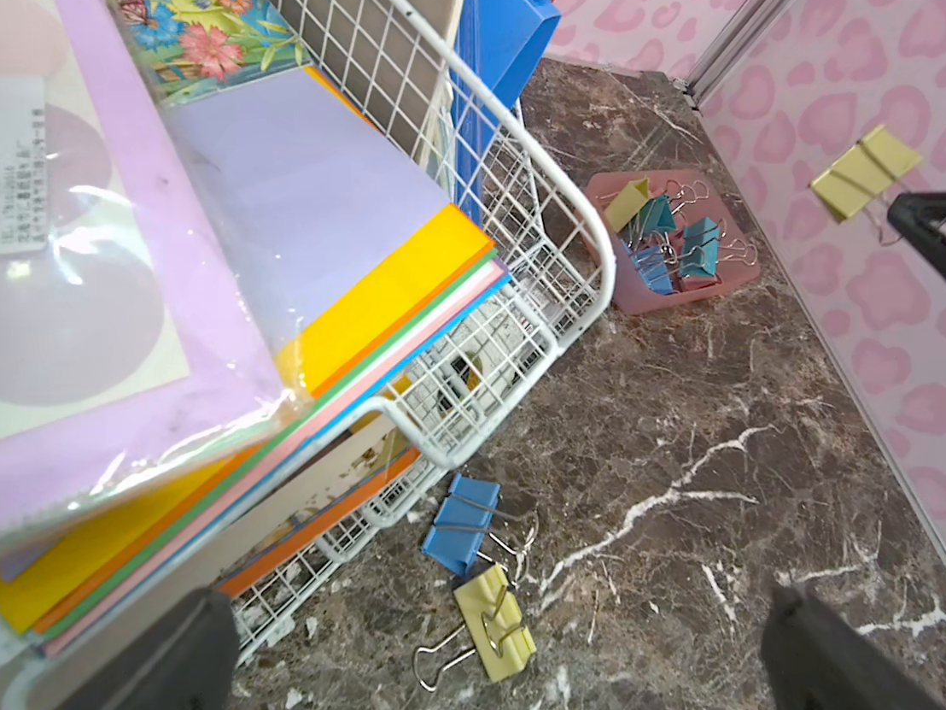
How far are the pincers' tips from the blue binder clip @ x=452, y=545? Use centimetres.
26.7 centimetres.
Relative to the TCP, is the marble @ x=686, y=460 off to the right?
Yes.
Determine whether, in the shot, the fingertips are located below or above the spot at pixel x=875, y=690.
Above.
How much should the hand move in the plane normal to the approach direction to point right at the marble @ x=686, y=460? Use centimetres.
Right by 15.4 centimetres and down by 24.1 centimetres.
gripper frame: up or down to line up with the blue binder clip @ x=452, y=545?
Down.
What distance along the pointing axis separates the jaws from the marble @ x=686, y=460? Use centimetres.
30.1 centimetres.
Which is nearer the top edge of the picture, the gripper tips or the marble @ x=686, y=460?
The marble @ x=686, y=460.
